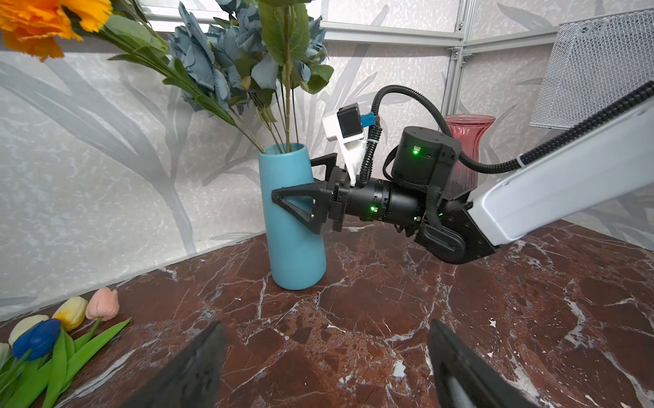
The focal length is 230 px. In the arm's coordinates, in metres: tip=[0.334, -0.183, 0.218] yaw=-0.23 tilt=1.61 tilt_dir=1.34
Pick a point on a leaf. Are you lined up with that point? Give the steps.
Leaf: pixel (60, 359)
Spot straight below the gripper: below the image
Error right in the image: about -0.343 m
Error up in the image: about 0.125 m
Image right, in the arm's axes = (cos(yaw), sin(yaw)) = (cos(-0.23), sin(-0.23)) = (0.974, -0.228)
Image up, in the arm's axes = (-sin(yaw), cos(yaw)) = (0.228, 0.974)
Move = error right * image right + error up * image up = -0.343 * (0.974, -0.228) + 0.125 * (0.228, 0.974) = (-0.306, 0.200) m
Goal = tip + move = (0.334, -0.183) + (-0.306, 0.200) = (0.028, 0.017) m
Length of the move = sqrt((-0.306)^2 + 0.200^2) = 0.366 m
Lined up (within 0.02 m)? 0.366 >= 0.02, so no
